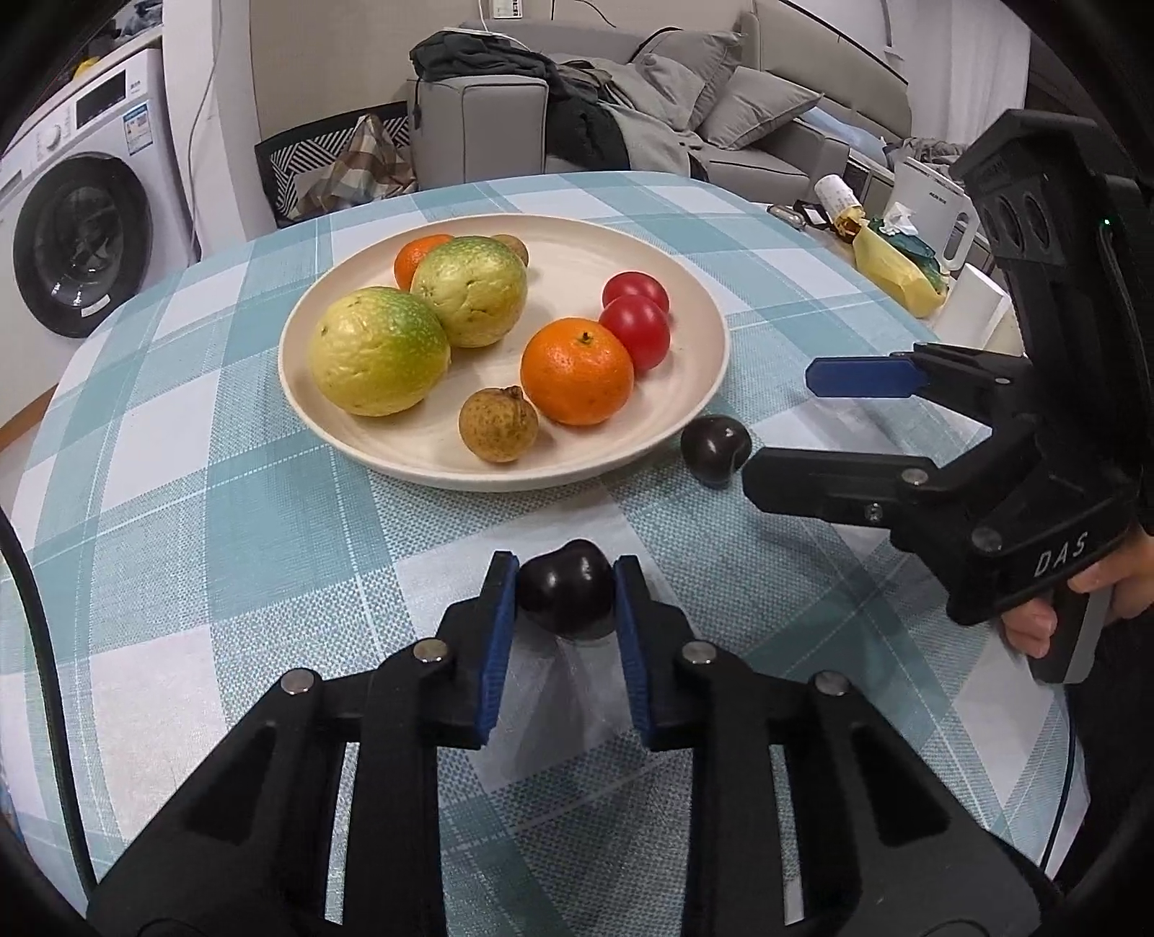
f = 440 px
is the round brown fruit at x=498, y=421 over 6 cm wide
True or false?
Answer: False
the dark purple fruit at x=715, y=444 or the yellow bag at x=879, y=261 nearer to camera
Tell me briefly.
Answer: The dark purple fruit is closer.
Roughly how far is the cream plate at x=418, y=447 from the yellow bag at x=879, y=261 in the actual scene? Tell me briefly.
Answer: Around 63.7 cm, point to point.
